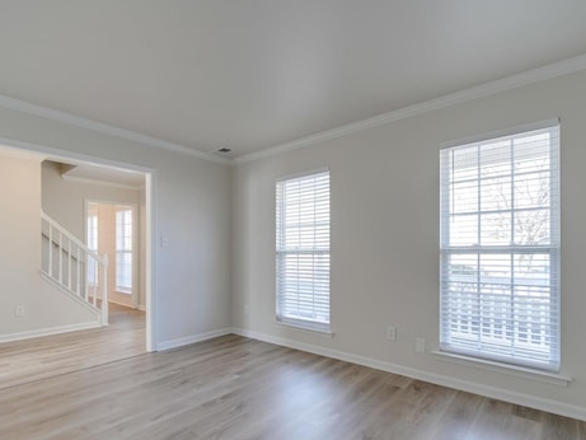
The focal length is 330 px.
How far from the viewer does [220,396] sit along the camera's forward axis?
271 centimetres

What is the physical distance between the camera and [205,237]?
15.3 feet

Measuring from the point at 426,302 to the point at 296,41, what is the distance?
2433 mm

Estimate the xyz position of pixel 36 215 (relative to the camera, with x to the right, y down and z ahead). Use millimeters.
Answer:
(-3793, -36, 4938)

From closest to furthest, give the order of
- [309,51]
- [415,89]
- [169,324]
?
[309,51]
[415,89]
[169,324]

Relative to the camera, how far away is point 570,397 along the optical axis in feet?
7.72

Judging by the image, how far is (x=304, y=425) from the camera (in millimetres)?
2236

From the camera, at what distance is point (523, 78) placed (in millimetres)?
2749

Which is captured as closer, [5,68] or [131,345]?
[5,68]

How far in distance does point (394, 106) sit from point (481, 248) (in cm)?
155

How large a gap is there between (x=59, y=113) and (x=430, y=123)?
360 cm

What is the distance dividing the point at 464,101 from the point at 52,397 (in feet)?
14.4

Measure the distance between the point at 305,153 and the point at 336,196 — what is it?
2.43 feet

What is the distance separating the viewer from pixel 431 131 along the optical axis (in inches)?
127

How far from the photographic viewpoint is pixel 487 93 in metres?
2.93

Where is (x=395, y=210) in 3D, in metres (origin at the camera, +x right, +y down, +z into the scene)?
(1.04, -0.08, 3.37)

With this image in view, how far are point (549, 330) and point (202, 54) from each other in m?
3.29

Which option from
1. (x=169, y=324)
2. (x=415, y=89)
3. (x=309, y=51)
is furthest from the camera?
(x=169, y=324)

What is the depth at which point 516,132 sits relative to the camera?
9.08 feet

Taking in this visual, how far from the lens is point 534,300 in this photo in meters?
2.56

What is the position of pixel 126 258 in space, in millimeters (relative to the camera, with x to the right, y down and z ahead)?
(-3866, 942, 7665)

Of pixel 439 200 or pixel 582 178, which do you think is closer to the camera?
pixel 582 178

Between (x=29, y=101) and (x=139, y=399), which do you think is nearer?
(x=139, y=399)
